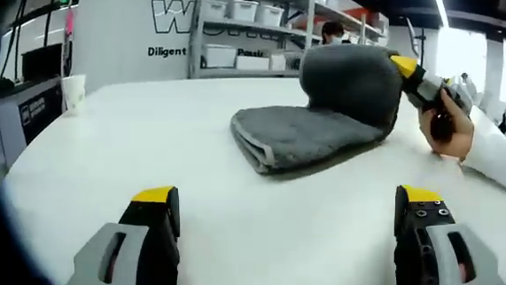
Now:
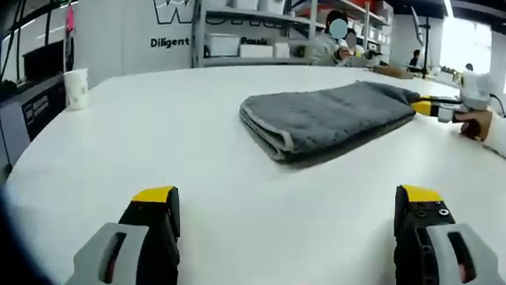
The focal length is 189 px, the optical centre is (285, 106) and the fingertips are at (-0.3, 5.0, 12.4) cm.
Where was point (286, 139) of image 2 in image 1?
[268, 154]
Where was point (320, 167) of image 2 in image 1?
[306, 179]
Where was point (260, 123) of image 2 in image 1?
[246, 137]
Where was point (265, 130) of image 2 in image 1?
[250, 144]
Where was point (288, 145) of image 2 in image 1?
[268, 160]
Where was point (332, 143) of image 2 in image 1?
[316, 157]
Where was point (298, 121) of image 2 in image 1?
[283, 135]
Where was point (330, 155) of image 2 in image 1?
[317, 168]
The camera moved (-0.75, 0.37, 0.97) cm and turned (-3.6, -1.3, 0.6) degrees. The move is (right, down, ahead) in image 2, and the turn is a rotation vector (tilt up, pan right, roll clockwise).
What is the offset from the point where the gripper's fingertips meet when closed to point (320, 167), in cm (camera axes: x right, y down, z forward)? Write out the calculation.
Same point in image 1: (306, 179)
Lens distortion: small
Without the rotation = (306, 179) rotated by (3.6, 1.3, -0.6) degrees = (311, 166)
Disparity in x = 311 - 320 = -9 px, too small to triangulate
Depth: about 17.5 cm
Right of the camera: about 3.4 cm
Down from the camera: about 5.9 cm
From the fingertips = (right, down, depth) - fingertips = (3.4, 5.9, 17.5) - (-0.3, 5.0, 12.4) = (3.7, 0.9, 5.1) cm
If I closed now, would that point be between the fingertips? no
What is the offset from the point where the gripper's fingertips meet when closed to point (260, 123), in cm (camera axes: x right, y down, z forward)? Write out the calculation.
Same point in image 1: (246, 137)
Lens distortion: small
Without the rotation = (246, 137) rotated by (3.6, 1.3, -0.6) degrees = (251, 125)
Disparity in x = 251 - 260 = -9 px, too small to triangulate
Depth: about 21.0 cm
Right of the camera = (x - centre x) * depth / focal length = (260 - 285) * 21.0 / 189 = -2.8 cm
Down from the camera = (y - centre y) * depth / focal length = (123 - 106) * 21.0 / 189 = 1.9 cm
From the fingertips = (right, down, depth) - fingertips = (-2.8, 1.9, 21.0) - (-0.3, 5.0, 12.4) = (-2.5, -3.1, 8.6) cm
If I closed now, would that point be between the fingertips? no
